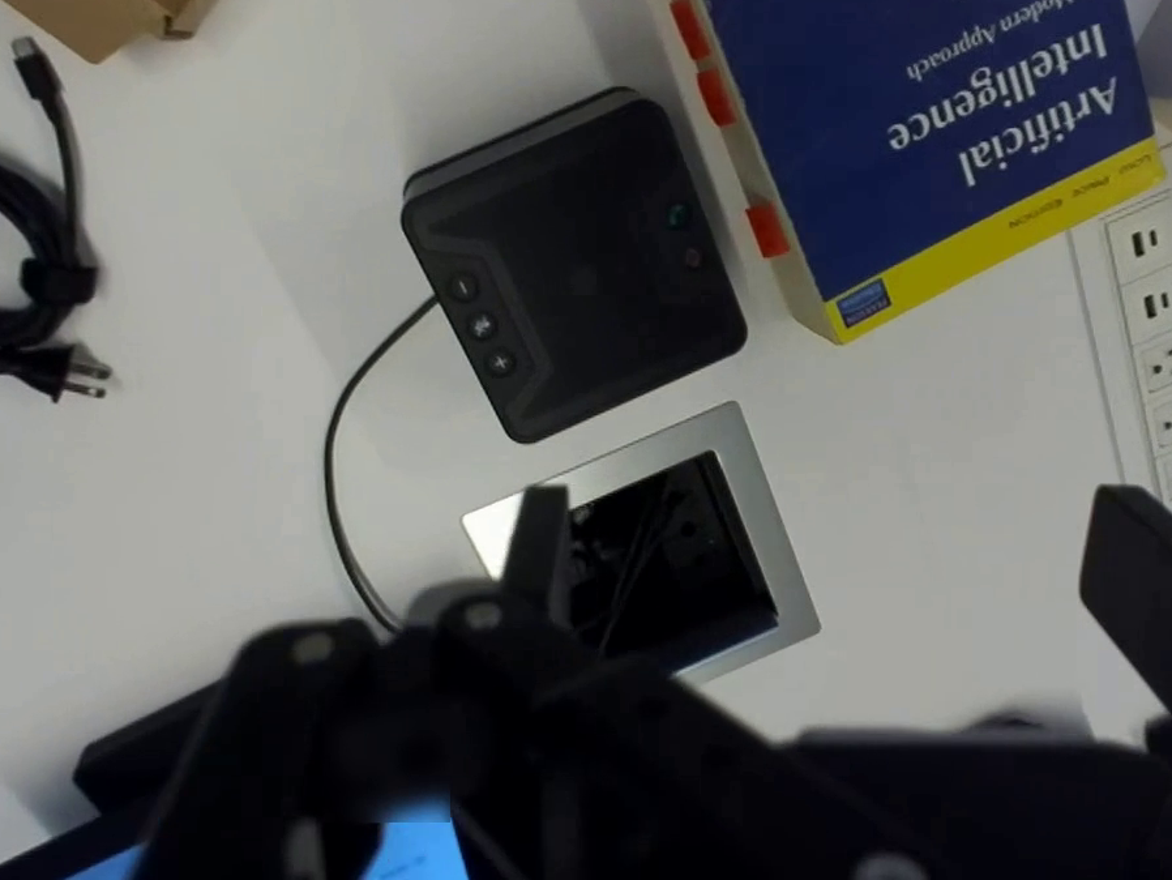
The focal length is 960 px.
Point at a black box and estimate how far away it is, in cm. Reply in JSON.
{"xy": [580, 268], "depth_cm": 41.0}
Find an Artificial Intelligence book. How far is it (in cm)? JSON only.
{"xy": [952, 111], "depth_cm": 44.3}
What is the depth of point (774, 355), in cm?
52.0
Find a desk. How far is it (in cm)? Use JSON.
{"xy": [234, 503], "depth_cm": 49.0}
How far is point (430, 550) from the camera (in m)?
0.52
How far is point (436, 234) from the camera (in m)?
0.40
